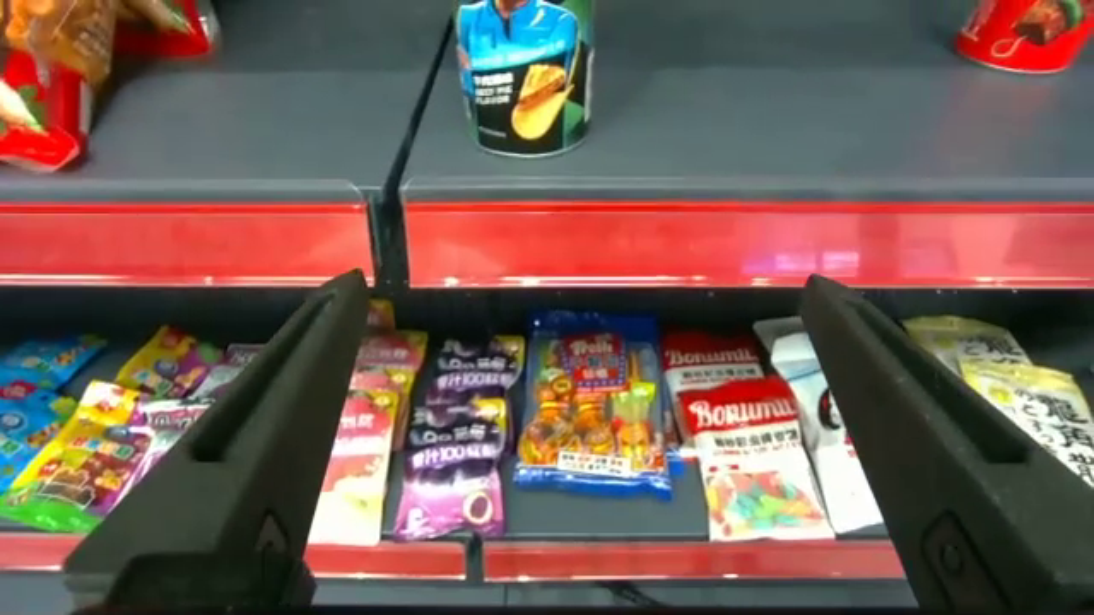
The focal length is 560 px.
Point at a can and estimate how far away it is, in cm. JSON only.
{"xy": [522, 36], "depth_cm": 23.7}
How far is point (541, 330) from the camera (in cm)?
68.3
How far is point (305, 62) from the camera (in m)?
0.367
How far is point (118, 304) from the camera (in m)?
0.751
